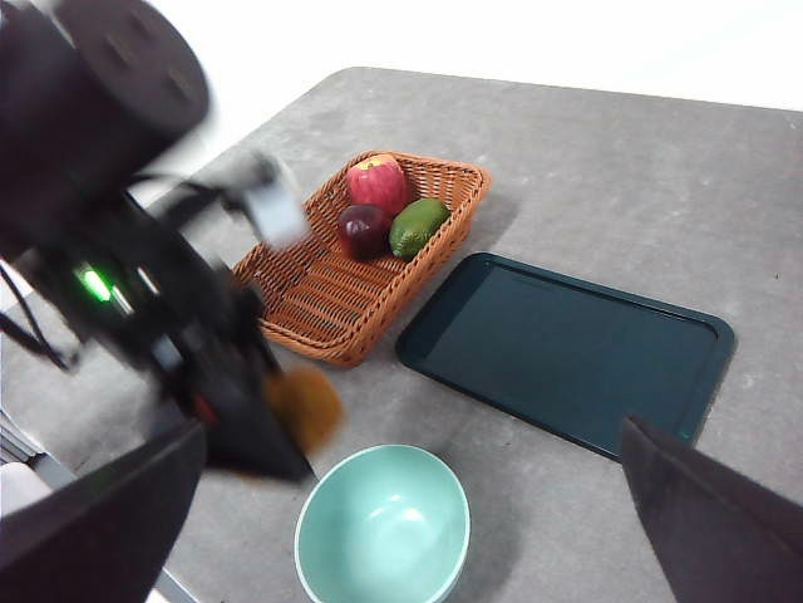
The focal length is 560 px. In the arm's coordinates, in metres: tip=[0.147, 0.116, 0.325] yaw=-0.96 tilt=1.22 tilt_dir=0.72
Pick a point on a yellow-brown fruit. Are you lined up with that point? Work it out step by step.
Yellow-brown fruit: pixel (305, 410)
Spot straight below the gripper: below the image
Gap right in the image ≈ -0.092 m
Gap up in the image ≈ 0.112 m
Image right, in the arm's axes = (cos(yaw), sin(yaw)) = (cos(-0.96), sin(-0.96)) = (0.574, -0.819)
Image up, in the arm's axes = (-sin(yaw), cos(yaw)) = (0.819, 0.574)
Move = gap right * image right + gap up * image up = -0.092 * (0.574, -0.819) + 0.112 * (0.819, 0.574) = (0.039, 0.140) m
Goal = tip + move = (0.147, 0.116) + (0.039, 0.140) = (0.186, 0.256) m
Length of the move = sqrt(0.039^2 + 0.140^2) = 0.145 m
Lined up (within 0.02 m)? 0.145 >= 0.02, so no
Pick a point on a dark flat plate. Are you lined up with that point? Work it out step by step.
Dark flat plate: pixel (565, 352)
Spot straight below the gripper: below the image
Gap right in the image ≈ 0.062 m
Gap up in the image ≈ 0.274 m
Image right, in the arm's axes = (cos(yaw), sin(yaw)) = (cos(-0.96), sin(-0.96)) = (0.574, -0.819)
Image up, in the arm's axes = (-sin(yaw), cos(yaw)) = (0.819, 0.574)
Move = gap right * image right + gap up * image up = 0.062 * (0.574, -0.819) + 0.274 * (0.819, 0.574) = (0.260, 0.106) m
Goal = tip + move = (0.147, 0.116) + (0.260, 0.106) = (0.407, 0.222) m
Length of the move = sqrt(0.260^2 + 0.106^2) = 0.281 m
Lined up (within 0.02 m)? 0.281 >= 0.02, so no
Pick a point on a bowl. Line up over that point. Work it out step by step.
Bowl: pixel (383, 529)
Spot straight below the gripper: below the image
Gap right in the image ≈ -0.101 m
Gap up in the image ≈ 0.132 m
Image right, in the arm's axes = (cos(yaw), sin(yaw)) = (cos(-0.96), sin(-0.96)) = (0.574, -0.819)
Image up, in the arm's axes = (-sin(yaw), cos(yaw)) = (0.819, 0.574)
Move = gap right * image right + gap up * image up = -0.101 * (0.574, -0.819) + 0.132 * (0.819, 0.574) = (0.050, 0.158) m
Goal = tip + move = (0.147, 0.116) + (0.050, 0.158) = (0.197, 0.274) m
Length of the move = sqrt(0.050^2 + 0.158^2) = 0.166 m
Lined up before the move (within 0.02 m)? 0.166 >= 0.02, so no
